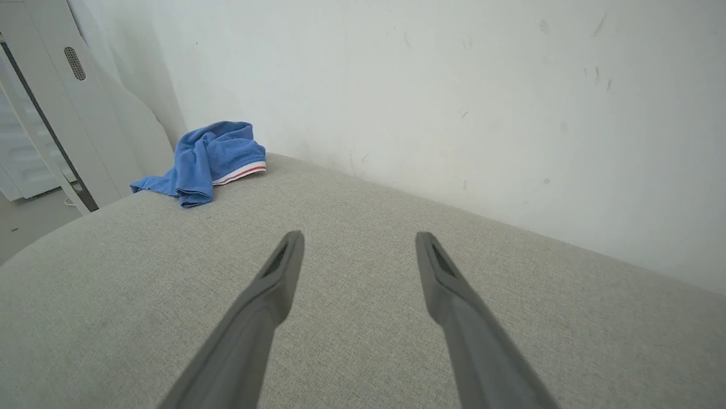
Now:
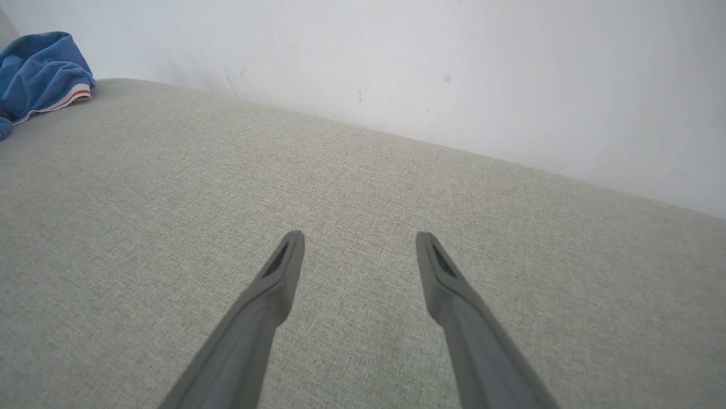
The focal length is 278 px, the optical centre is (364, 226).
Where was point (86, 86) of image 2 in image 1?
[264, 163]
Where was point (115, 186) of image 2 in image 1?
[319, 248]
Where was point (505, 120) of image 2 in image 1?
[596, 217]
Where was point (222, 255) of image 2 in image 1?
[412, 310]
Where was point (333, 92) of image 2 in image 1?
[441, 179]
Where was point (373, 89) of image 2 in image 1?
[477, 181]
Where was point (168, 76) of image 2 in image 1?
[299, 152]
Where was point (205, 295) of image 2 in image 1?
[410, 338]
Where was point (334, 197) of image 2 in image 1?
[477, 275]
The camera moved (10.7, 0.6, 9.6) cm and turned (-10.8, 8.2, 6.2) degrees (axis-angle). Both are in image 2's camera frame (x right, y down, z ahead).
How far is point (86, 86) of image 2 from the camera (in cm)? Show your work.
Same point in image 1: (264, 163)
Lens distortion: too large to triangulate
Estimated depth ≈ 36.0 cm
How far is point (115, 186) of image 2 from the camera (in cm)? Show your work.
Same point in image 1: (319, 248)
Lens distortion: small
Without the rotation = (319, 248) rotated by (10.8, -8.2, -6.2) degrees = (277, 202)
Shift in x = 277 - 115 = 162 px
Pixels from centre = 277 - 364 = -87 px
Depth = (focal length * move right - pixels from centre * move ahead) / shift = (278 * 10.7 - (-87) * 9.6) / 162 = (2974.6 - (-835.2)) / 162 = 3809.8 / 162 = 23.5 cm
